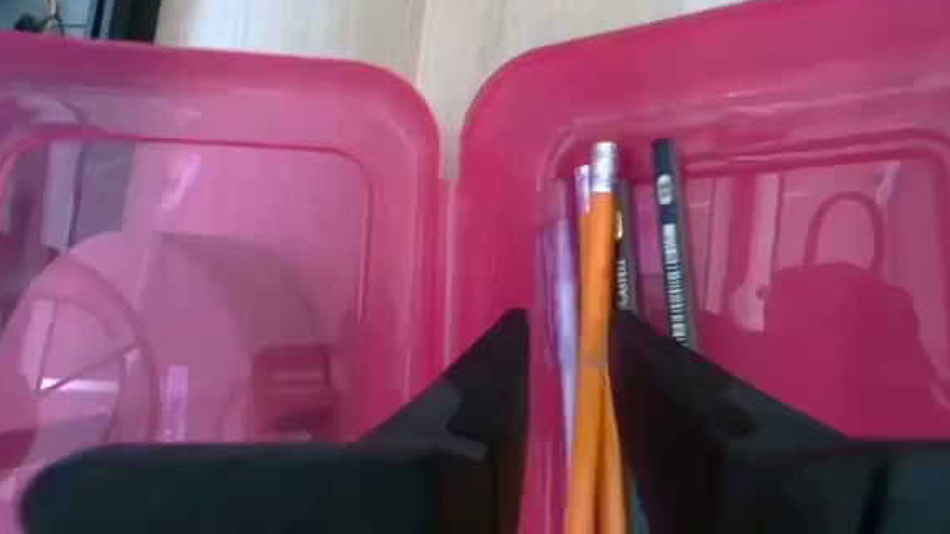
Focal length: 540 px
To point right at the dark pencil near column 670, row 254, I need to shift 28 millimetres right and 4 millimetres up.
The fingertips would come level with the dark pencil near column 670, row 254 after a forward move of 34 millimetres.
